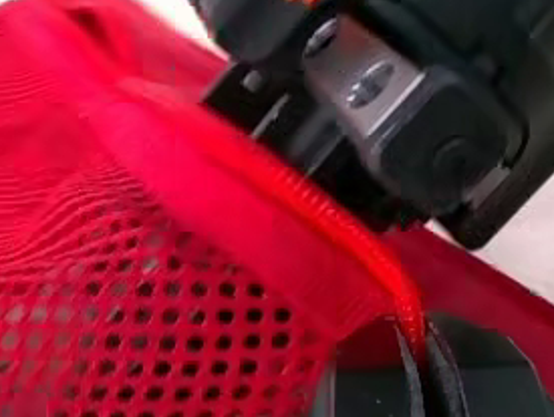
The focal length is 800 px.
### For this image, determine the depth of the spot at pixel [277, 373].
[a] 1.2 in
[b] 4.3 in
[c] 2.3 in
b

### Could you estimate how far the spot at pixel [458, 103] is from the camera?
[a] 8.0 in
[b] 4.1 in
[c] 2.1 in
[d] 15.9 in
b

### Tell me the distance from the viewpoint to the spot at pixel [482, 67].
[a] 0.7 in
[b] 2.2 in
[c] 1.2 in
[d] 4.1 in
d

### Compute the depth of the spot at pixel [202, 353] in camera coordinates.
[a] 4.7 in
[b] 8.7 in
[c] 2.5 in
a

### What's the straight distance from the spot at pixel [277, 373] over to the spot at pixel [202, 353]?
0.6 in

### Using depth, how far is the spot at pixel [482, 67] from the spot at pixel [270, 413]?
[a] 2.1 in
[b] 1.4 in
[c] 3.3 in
a

